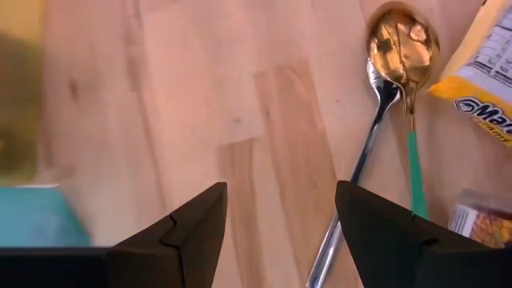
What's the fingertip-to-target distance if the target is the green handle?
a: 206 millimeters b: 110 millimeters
b
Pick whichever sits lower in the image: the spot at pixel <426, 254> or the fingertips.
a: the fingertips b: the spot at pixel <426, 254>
b
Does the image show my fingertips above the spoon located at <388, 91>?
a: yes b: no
b
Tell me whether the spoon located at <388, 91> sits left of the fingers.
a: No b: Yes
a
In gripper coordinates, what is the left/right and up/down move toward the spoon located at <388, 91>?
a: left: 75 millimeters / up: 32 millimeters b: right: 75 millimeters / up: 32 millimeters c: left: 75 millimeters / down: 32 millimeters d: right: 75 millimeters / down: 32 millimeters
b
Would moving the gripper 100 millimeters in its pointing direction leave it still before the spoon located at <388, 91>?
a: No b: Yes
a
